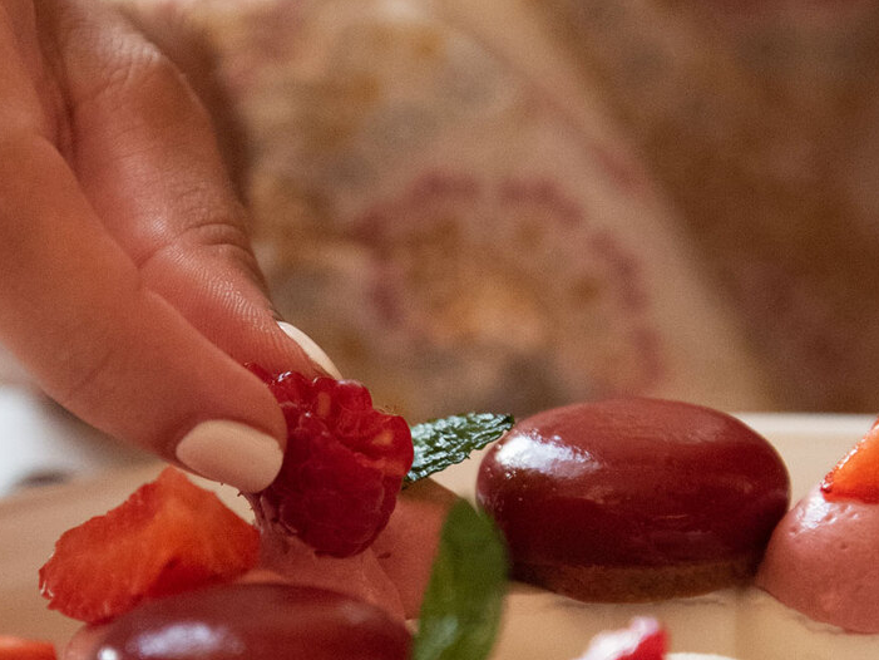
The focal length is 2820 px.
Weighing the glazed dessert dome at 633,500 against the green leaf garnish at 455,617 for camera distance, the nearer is the green leaf garnish.
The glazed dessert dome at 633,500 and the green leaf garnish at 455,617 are 65 mm apart.
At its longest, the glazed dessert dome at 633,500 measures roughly 39 mm.
